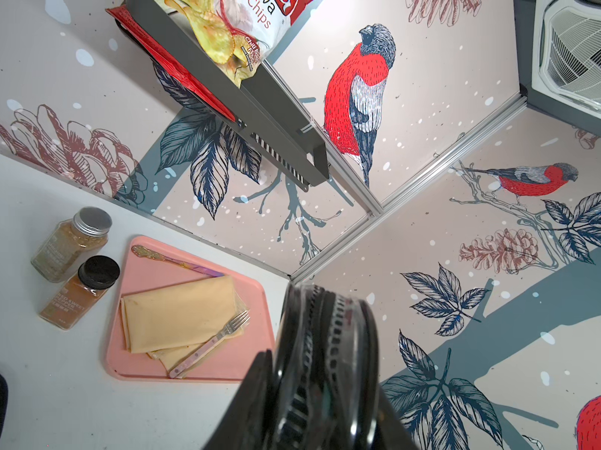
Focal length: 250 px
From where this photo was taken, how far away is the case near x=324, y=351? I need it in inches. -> 2.7 in.
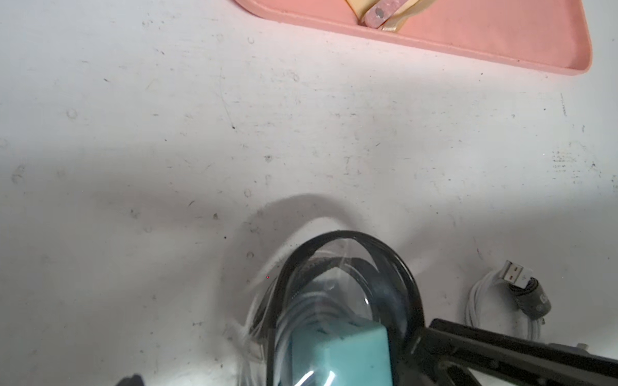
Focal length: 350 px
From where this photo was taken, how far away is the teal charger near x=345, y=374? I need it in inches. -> 5.7 in.
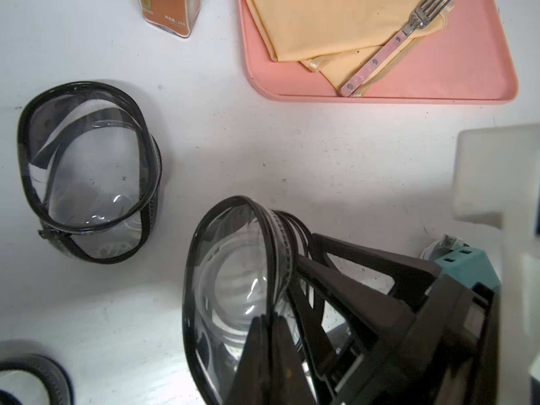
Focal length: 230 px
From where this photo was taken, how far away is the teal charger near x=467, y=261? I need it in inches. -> 8.5 in.
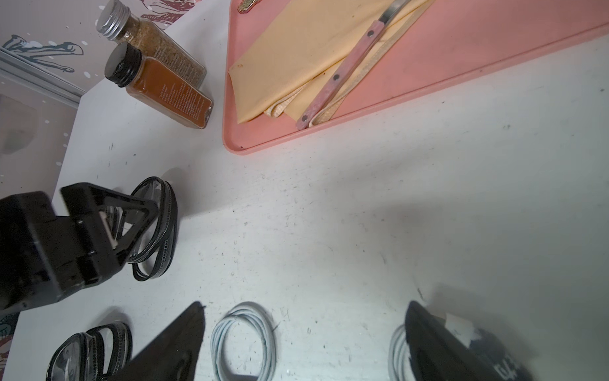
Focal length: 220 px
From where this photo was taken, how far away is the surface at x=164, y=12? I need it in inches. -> 18.1 in.
